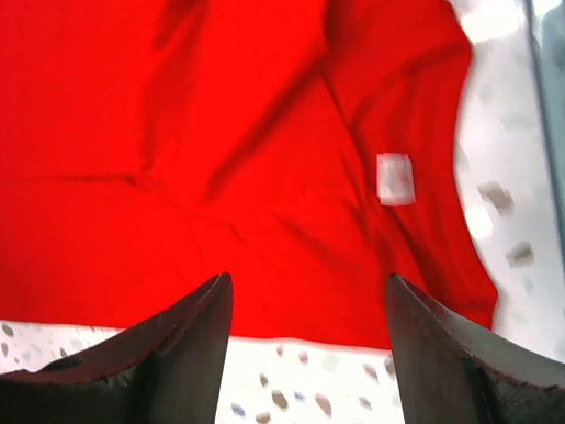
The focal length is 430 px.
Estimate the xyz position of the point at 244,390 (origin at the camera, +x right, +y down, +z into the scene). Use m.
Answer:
(-0.033, 0.154, 0.368)

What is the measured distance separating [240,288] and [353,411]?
12.8 centimetres

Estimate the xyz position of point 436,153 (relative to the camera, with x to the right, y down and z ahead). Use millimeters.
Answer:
(88, -34, 244)

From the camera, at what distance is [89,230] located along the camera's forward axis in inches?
15.87

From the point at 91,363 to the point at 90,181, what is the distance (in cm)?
34.3

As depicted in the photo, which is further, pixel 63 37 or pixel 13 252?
pixel 13 252

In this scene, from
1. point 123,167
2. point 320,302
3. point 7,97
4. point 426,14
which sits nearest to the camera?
point 426,14

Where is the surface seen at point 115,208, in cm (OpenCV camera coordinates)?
(-14.2, -0.3, 37.8)

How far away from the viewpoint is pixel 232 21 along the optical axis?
278mm

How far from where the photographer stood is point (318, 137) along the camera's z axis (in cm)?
27.3

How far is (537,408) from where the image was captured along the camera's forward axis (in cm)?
4.7

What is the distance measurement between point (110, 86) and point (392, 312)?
11.55 inches

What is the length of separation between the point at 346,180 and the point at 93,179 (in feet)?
0.753

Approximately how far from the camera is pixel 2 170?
0.441 m

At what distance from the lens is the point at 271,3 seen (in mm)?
263

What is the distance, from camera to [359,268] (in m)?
0.283

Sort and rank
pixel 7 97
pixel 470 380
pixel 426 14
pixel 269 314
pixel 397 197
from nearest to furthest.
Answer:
pixel 470 380 < pixel 426 14 < pixel 397 197 < pixel 269 314 < pixel 7 97

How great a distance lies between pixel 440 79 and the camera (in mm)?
233

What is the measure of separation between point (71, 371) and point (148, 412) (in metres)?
0.016

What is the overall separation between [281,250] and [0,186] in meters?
0.318

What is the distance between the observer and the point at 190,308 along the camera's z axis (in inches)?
4.22

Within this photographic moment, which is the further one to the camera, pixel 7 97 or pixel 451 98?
pixel 7 97
